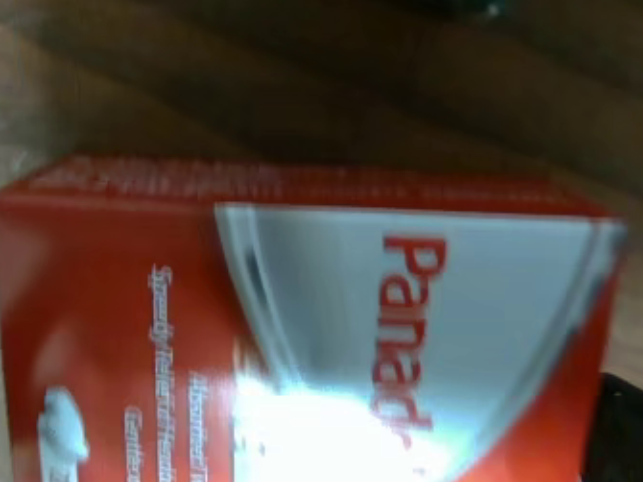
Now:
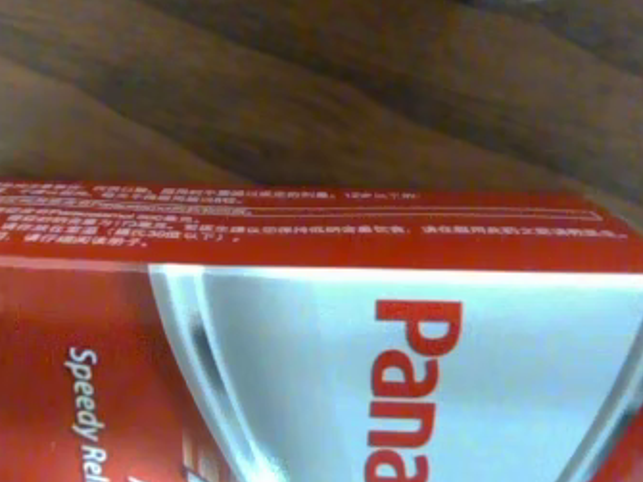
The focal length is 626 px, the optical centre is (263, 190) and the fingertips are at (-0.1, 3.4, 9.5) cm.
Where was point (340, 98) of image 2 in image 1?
[353, 98]
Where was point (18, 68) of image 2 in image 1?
[98, 76]
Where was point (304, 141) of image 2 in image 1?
[325, 132]
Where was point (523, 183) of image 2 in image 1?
[501, 164]
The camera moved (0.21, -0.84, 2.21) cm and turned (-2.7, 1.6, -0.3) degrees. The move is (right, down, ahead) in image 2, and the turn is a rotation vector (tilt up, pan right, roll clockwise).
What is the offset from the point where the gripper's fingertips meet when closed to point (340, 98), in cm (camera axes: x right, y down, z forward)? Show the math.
Same point in image 1: (353, 98)
Lens distortion: small
Corrected for the turn = (353, 98) rotated by (2.7, -1.6, 0.3) degrees = (336, 68)
Disparity in y = 68 − 98 = -30 px
Pixels from centre = 68 − 190 = -122 px
Depth = (focal length × move down − pixels from centre × move ahead) ÷ disparity = (626 × (-0.84) − (-122) × 2.21) ÷ (-30) = (-525.84 − (-269.62)) ÷ (-30) = -256.22 ÷ (-30) = 8.5 cm
Right of the camera = (x − centre x) × depth ÷ focal length = (340 − 263) × 8.5 ÷ 626 = 1.0 cm
Down from the camera = (y − centre y) × depth ÷ focal length = (98 − 190) × 8.5 ÷ 626 = -1.2 cm
From the fingertips = (right, down, depth) − fingertips = (1.0, -1.2, 8.5) − (-0.1, 3.4, 9.5) = (1.1, -4.6, -1.0) cm
Would the fingertips close on that exact spot? no
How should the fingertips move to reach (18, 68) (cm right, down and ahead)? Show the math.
Same point in image 1: (98, 76)
Lens distortion: small
Corrected for the turn = (98, 76) rotated by (2.7, -1.6, 0.3) degrees = (78, 43)
Disparity in x = 78 − 18 = 60 px
Pixels from centre = 78 − 263 = -185 px
Depth = (focal length × move right − pixels from centre × move ahead) ÷ disparity = (626 × 0.21 − (-185) × 2.21) ÷ 60 = (131.46 − (-408.85)) ÷ 60 = 540.31 ÷ 60 = 9.0 cm
Right of the camera = (x − centre x) × depth ÷ focal length = (18 − 263) × 9.0 ÷ 626 = -3.5 cm
Down from the camera = (y − centre y) × depth ÷ focal length = (68 − 190) × 9.0 ÷ 626 = -1.8 cm
From the fingertips = (right, down, depth) − fingertips = (-3.5, -1.8, 9.0) − (-0.1, 3.4, 9.5) = (-3.4, -5.2, -0.5) cm
Would the fingertips close on that exact spot? no
